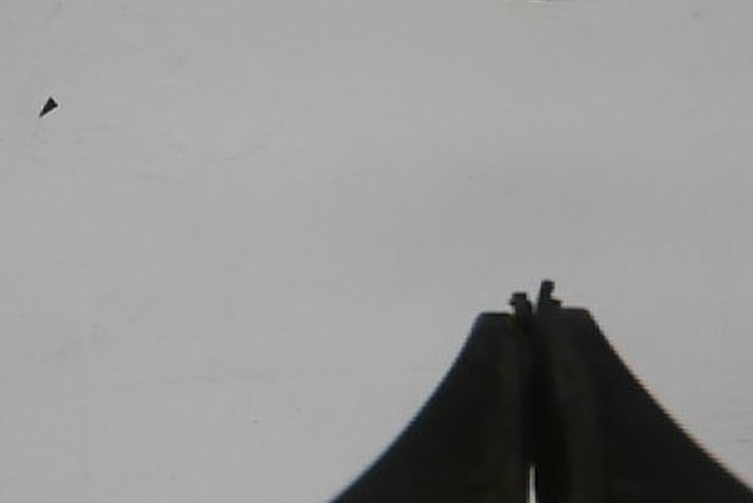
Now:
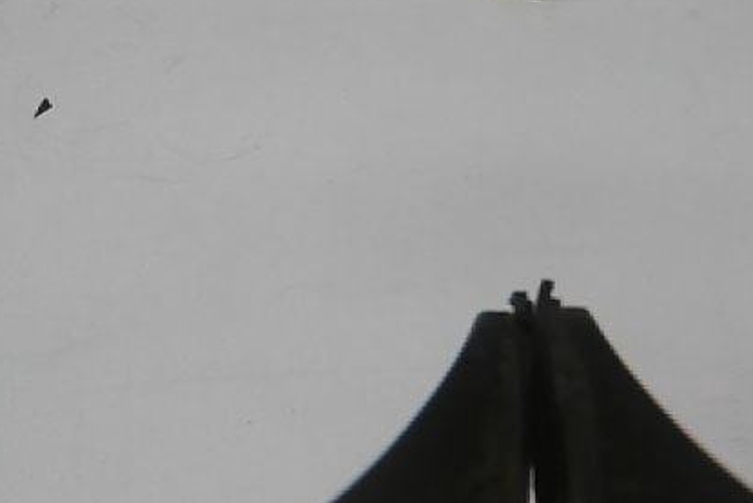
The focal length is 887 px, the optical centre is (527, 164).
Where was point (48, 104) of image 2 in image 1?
[53, 103]
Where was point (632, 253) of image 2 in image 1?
[636, 254]
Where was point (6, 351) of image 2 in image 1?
[11, 350]
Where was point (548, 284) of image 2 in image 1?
[549, 284]
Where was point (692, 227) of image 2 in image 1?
[696, 228]
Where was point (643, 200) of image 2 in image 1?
[647, 201]
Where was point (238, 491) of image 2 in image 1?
[243, 491]
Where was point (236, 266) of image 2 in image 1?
[241, 265]
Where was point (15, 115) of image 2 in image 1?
[20, 114]
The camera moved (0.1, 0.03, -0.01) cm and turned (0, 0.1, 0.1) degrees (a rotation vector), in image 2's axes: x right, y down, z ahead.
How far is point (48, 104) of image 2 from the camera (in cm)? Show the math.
In image 1: (53, 103)
Lens distortion: small
With the camera's turn undone = (53, 103) rotated by (0, -0.1, -0.1) degrees = (51, 104)
Parallax in x = 51 - 48 = 3 px, too small to triangulate
Depth by eye ~ 37.3 cm
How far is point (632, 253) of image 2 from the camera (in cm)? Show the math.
In image 1: (636, 254)
Lens distortion: small
With the camera's turn undone = (636, 254) rotated by (0, -0.1, -0.1) degrees = (635, 254)
Parallax in x = 635 - 632 = 3 px, too small to triangulate
Depth by eye ~ 37.6 cm
